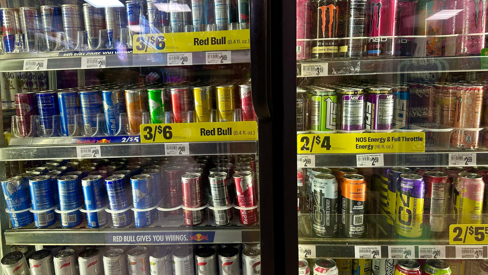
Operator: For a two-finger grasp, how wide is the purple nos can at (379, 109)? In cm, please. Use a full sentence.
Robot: The real-world width of the purple nos can at (379, 109) is close to 7.7 cm.
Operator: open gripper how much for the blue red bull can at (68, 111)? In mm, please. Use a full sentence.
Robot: The blue red bull can at (68, 111) has a width of 59 mm.
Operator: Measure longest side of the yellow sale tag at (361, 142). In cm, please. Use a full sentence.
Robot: Based on the photo, the length of the yellow sale tag at (361, 142) is estimated at 33.1 cm.
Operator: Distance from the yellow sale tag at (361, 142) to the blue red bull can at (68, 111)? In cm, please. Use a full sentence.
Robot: The blue red bull can at (68, 111) and the yellow sale tag at (361, 142) are 80.7 cm apart.
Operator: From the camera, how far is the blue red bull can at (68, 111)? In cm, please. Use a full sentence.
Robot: Seen from the camera, the blue red bull can at (68, 111) lies at a depth of 100.2 cm.
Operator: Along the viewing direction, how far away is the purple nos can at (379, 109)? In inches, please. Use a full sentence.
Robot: In this image, the depth of the purple nos can at (379, 109) is roughly 36.6 in.
